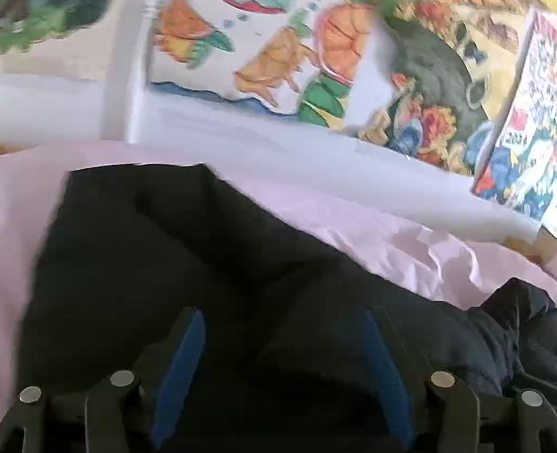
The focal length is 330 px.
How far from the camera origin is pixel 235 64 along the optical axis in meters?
0.349

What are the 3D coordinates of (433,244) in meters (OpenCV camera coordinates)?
(0.202, 0.024, 0.397)

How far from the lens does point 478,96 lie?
396mm

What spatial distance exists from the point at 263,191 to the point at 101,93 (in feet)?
0.799

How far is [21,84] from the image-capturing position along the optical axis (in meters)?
0.317

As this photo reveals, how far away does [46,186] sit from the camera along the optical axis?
221mm

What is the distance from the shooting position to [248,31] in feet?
1.087

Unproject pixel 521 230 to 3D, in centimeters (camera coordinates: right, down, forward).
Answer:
(49.8, 1.0, 54.1)

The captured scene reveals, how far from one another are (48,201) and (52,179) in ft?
0.094

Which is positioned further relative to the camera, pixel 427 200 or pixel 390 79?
pixel 427 200

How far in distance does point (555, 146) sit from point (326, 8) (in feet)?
1.622

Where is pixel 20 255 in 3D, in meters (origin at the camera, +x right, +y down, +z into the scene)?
(-0.174, 0.020, 0.171)

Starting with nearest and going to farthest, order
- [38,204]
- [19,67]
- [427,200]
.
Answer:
1. [38,204]
2. [19,67]
3. [427,200]

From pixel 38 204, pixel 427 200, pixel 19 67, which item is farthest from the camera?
pixel 427 200

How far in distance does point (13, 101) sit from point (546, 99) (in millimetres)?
838

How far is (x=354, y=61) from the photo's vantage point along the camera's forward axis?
366 millimetres

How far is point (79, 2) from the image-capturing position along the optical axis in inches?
10.96

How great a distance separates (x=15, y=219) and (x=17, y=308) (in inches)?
2.89

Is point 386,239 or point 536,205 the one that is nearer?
point 386,239

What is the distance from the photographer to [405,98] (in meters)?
0.398

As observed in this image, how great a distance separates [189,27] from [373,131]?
0.271 meters

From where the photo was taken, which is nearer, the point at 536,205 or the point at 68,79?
the point at 68,79

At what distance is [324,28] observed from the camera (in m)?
0.342
